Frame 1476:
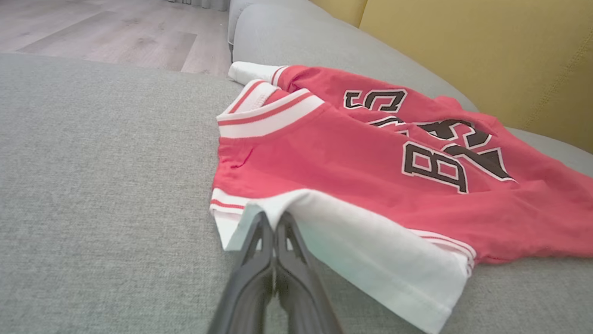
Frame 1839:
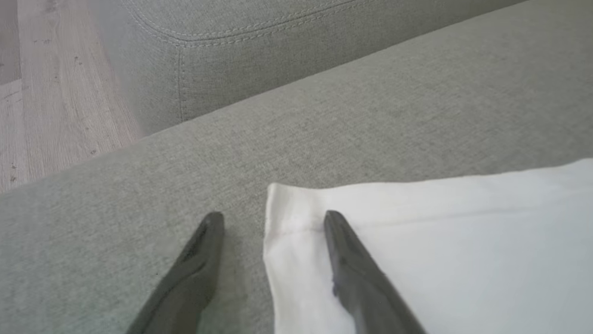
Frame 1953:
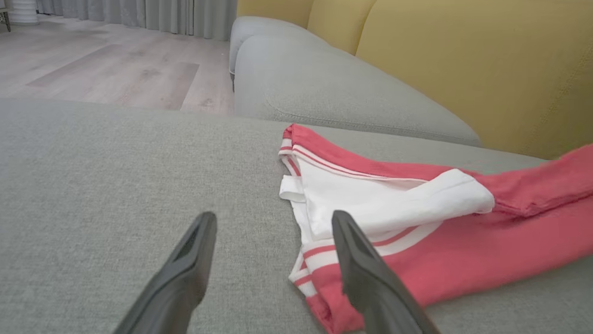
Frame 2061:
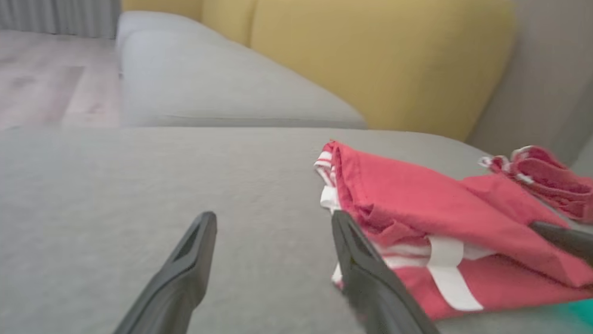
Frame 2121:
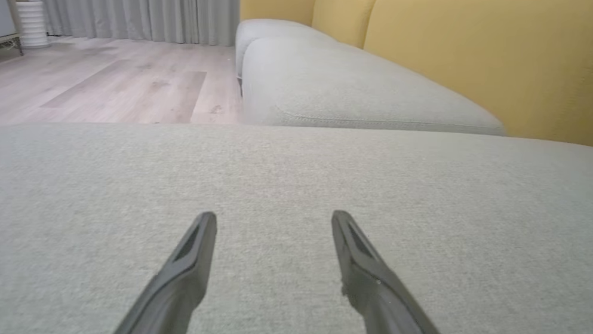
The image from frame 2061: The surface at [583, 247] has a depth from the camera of 24.4 cm.
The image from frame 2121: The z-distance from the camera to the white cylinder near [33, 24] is 229.1 cm.
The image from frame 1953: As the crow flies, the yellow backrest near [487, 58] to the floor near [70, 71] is 188.0 cm.
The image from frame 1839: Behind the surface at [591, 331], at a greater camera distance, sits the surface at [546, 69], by 8.7 cm.
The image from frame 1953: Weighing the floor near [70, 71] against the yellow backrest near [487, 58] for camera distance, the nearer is the yellow backrest.
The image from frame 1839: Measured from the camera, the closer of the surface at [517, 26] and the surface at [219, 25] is the surface at [517, 26].
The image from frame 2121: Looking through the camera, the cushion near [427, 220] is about 23.2 cm away.
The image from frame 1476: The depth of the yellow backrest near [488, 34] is 82.3 cm.
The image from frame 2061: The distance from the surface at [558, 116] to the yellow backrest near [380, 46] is 45.4 cm.
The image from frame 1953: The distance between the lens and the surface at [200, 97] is 156.0 cm.
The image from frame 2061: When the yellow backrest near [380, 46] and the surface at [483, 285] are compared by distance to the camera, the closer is the surface at [483, 285].
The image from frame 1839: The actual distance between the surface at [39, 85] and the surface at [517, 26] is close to 92.3 cm.
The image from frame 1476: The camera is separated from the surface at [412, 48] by 112.5 cm.
